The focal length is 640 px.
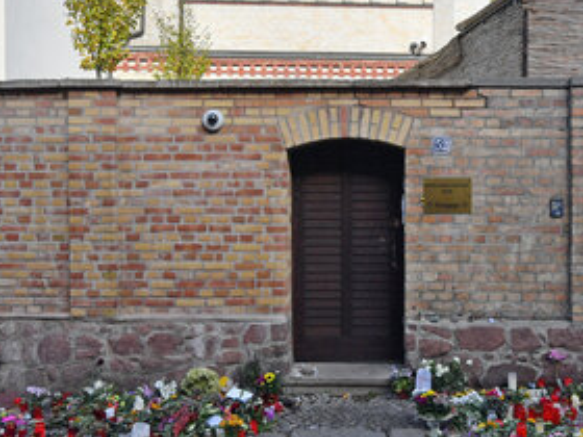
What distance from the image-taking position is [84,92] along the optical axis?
6.07 m

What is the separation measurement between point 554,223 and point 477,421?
1.96 metres

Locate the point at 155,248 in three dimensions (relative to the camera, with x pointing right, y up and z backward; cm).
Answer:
(-126, -27, -615)

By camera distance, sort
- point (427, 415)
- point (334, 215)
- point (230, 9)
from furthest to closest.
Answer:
point (230, 9) → point (334, 215) → point (427, 415)

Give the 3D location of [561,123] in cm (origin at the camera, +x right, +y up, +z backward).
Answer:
(253, 89, -574)

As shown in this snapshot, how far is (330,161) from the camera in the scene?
21.1ft

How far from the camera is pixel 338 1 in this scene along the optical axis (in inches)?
859

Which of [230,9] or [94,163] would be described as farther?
[230,9]

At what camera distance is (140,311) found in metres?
6.19

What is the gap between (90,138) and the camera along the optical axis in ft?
20.0

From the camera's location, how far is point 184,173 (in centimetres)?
610

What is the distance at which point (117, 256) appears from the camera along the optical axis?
20.2 ft

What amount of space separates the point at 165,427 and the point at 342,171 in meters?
2.87

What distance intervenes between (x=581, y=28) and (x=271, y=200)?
11.6 feet

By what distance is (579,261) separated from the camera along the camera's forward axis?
5731mm

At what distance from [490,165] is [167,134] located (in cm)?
305

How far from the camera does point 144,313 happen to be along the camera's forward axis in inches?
244

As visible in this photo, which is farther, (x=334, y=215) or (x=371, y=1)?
(x=371, y=1)

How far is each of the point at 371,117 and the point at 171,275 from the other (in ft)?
7.87

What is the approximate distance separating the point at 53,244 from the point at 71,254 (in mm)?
226

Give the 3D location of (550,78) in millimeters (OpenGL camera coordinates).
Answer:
(2435, 1318, -5739)

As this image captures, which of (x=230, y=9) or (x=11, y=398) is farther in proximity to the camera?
(x=230, y=9)

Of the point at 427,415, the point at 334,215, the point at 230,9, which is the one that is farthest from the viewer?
the point at 230,9
